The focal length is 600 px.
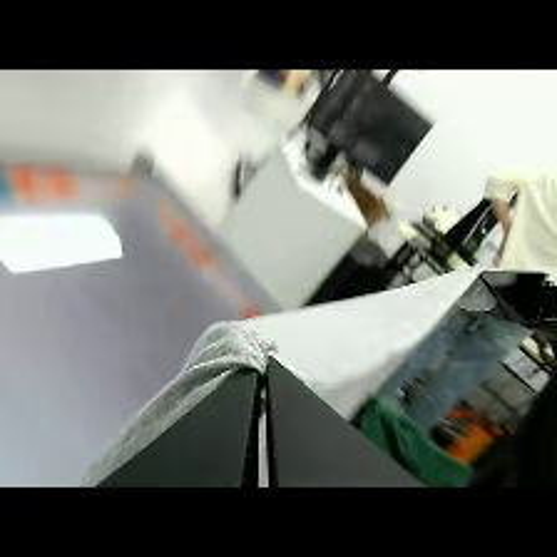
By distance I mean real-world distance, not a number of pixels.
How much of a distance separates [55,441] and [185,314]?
16.79 inches

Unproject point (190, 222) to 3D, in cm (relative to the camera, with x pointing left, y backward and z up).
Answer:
(17.0, -146.3, 16.1)

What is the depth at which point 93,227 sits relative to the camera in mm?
1183

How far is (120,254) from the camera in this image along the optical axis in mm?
1171

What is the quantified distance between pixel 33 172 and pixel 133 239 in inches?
9.31

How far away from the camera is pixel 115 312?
1.031m

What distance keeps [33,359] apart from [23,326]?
0.202 feet

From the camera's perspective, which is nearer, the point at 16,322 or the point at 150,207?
the point at 16,322

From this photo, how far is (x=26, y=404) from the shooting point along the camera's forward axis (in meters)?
0.783

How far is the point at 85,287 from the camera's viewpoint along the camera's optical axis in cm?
103.1

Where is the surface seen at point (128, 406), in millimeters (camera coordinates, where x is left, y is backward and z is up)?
(196, -891, -177)

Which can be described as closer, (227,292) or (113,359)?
(113,359)

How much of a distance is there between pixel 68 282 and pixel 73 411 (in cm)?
27.2

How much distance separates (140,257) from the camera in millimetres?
1209

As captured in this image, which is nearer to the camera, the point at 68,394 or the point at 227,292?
the point at 68,394

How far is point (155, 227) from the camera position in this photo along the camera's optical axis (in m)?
1.338

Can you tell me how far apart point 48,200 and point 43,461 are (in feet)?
1.924

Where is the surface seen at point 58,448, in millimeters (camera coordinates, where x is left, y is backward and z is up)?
(258, -766, -207)

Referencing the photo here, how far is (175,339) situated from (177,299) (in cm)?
11.9

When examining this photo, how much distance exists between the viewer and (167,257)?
1276mm

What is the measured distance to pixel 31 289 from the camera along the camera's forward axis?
94.4cm
